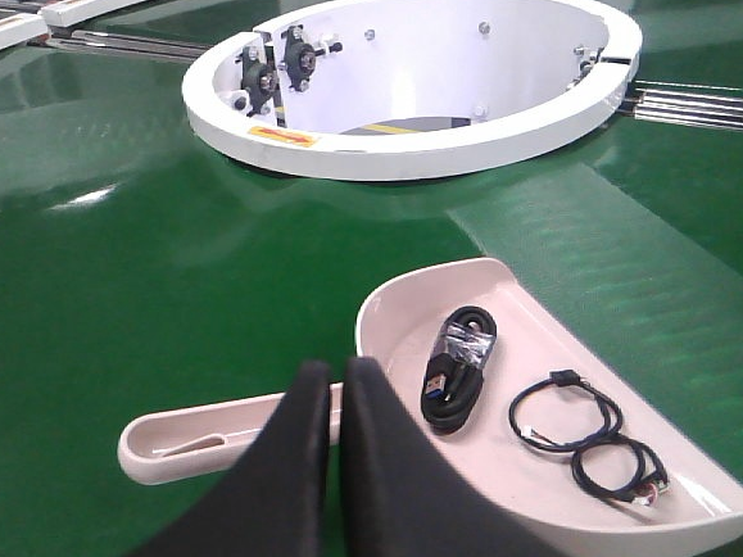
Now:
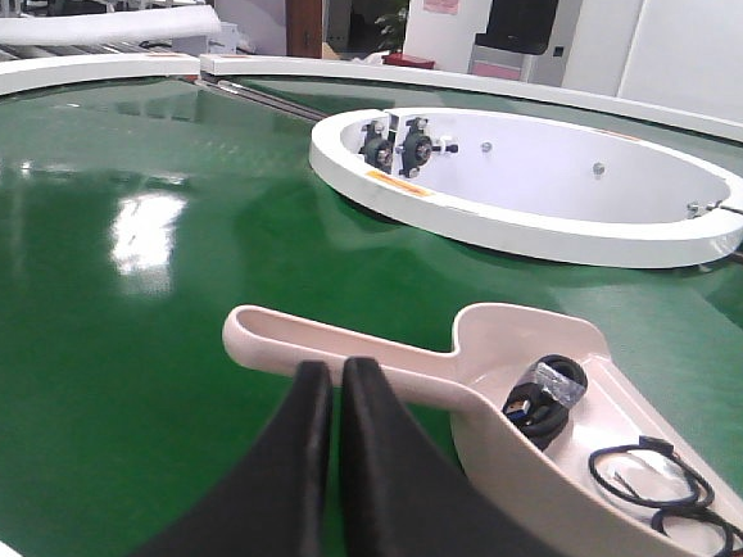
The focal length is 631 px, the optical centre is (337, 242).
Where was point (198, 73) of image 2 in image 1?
[46, 31]
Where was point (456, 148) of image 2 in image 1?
[339, 45]
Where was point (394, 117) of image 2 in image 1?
[266, 34]
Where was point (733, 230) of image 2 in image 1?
[614, 88]
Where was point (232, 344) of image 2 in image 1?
[131, 473]
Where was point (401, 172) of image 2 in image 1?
[291, 88]
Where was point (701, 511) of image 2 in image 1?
[613, 437]
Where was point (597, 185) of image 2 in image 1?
[486, 45]
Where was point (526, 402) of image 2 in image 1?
[442, 377]
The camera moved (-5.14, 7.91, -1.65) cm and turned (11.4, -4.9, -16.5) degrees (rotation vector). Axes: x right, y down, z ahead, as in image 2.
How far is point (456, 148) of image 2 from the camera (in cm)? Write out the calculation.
Match in image 1: (339, 45)
Lens distortion: small
With the camera's turn undone = (339, 45) rotated by (-11.4, 4.9, 16.5) degrees = (428, 190)
Disparity in y = 190 − 148 = 42 px
Pixels from centre = 190 − 242 = -52 px
Depth = (focal length × move down − pixels from centre × move ahead) ÷ disparity = (631 × 7.91 − (-52) × (-1.65)) ÷ 42 = (4991.21 − 85.8) ÷ 42 = 4905.41 ÷ 42 = 116.8 cm
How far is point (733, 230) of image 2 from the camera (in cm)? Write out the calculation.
Match in image 1: (614, 88)
Lens distortion: small
With the camera's turn undone = (614, 88) rotated by (-11.4, 4.9, 16.5) degrees = (691, 305)
Disparity in y = 305 − 230 = 75 px
Pixels from centre = 305 − 242 = 63 px
Depth = (focal length × move down − pixels from centre × move ahead) ÷ disparity = (631 × 7.91 − 63 × (-1.65)) ÷ 75 = (4991.21 − (-103.95)) ÷ 75 = 5095.16 ÷ 75 = 67.9 cm
